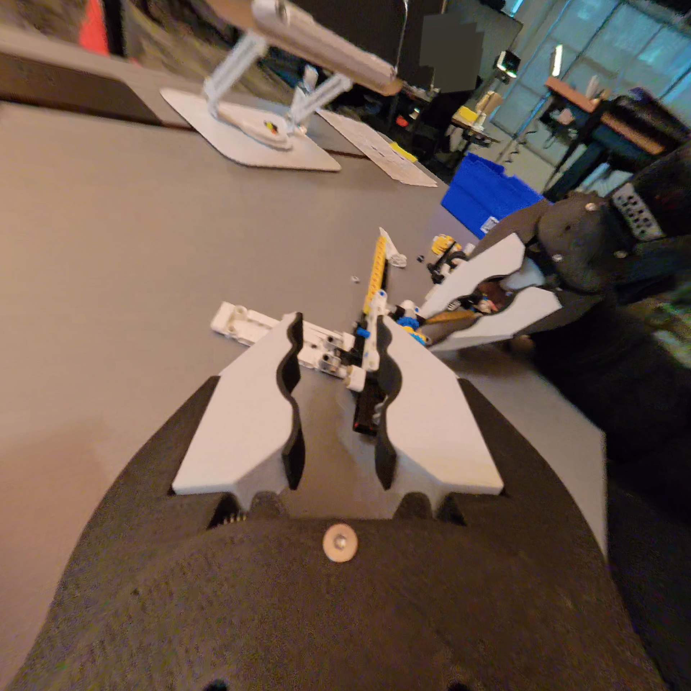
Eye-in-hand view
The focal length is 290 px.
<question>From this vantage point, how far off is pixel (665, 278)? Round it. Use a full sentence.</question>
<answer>Looking through the camera, pixel (665, 278) is about 1.72 meters away.</answer>
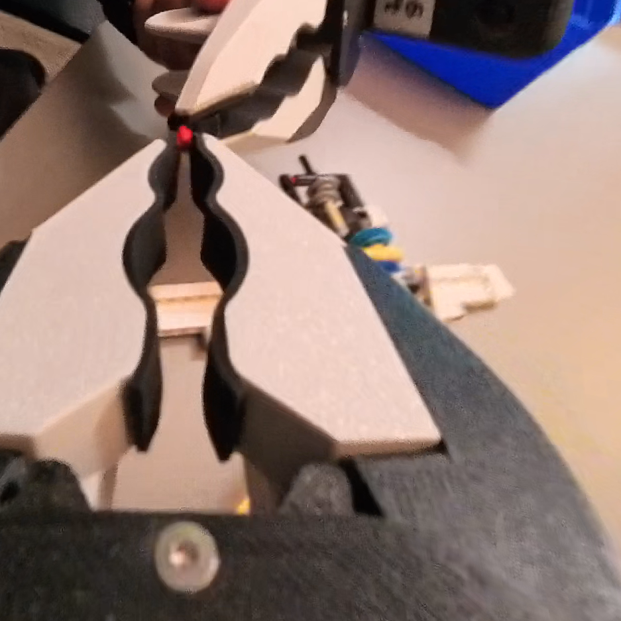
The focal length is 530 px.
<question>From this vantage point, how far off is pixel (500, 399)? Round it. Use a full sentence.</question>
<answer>Looking through the camera, pixel (500, 399) is about 0.08 meters away.</answer>
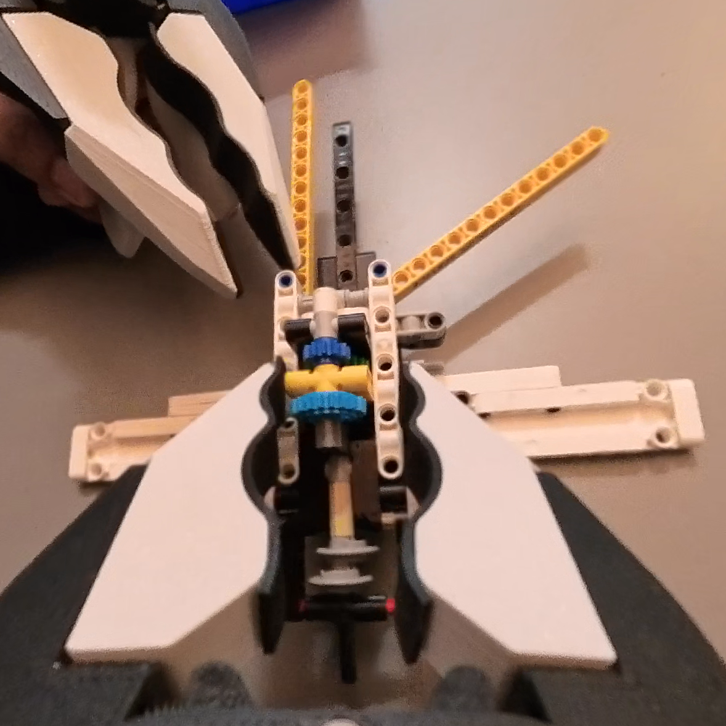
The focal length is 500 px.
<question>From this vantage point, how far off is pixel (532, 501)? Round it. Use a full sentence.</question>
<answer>Looking through the camera, pixel (532, 501) is about 0.08 meters away.</answer>
